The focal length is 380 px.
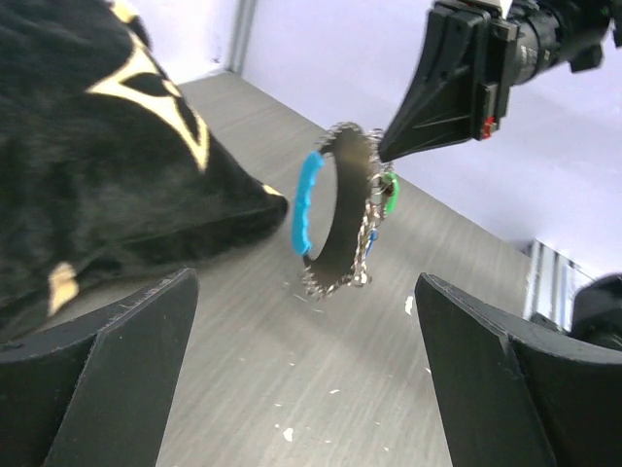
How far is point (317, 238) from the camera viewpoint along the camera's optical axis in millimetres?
537

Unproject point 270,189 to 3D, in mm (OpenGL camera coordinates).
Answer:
(-50, 57, -474)

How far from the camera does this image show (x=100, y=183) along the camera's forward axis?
296 mm

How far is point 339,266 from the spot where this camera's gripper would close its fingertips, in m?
0.225

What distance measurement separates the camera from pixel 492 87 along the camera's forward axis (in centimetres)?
29.2

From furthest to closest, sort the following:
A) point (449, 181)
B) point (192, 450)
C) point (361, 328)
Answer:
point (449, 181), point (361, 328), point (192, 450)

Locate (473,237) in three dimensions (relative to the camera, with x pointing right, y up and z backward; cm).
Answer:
(28.4, -0.4, -66.3)

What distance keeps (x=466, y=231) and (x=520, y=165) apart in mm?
150

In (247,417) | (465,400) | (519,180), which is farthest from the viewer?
(519,180)

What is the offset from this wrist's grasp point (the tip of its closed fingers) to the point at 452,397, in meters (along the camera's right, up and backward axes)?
(0.043, -0.030, 0.039)

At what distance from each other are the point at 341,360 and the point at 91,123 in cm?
32.3

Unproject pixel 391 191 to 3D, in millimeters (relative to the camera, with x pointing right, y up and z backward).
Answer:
(74, 41, -353)

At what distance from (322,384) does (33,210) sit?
0.294 m

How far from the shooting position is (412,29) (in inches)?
25.49

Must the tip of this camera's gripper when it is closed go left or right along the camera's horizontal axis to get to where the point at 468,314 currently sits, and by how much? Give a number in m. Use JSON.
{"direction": "right", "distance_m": 0.043}

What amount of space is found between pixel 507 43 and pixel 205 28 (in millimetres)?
633

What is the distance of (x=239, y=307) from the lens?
419 millimetres

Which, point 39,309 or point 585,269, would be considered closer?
point 39,309

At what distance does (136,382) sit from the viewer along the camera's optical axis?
0.097m

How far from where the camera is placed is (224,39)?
791 millimetres

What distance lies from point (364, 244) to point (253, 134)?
1.305ft

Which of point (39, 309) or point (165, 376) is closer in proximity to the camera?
point (165, 376)

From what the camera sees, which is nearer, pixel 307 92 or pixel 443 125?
pixel 443 125

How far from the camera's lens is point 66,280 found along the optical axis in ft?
1.042

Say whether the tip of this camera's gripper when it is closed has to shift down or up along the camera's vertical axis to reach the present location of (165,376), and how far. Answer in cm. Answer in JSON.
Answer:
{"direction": "down", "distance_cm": 2.6}

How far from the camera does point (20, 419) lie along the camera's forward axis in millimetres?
61

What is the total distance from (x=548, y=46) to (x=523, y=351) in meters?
0.317
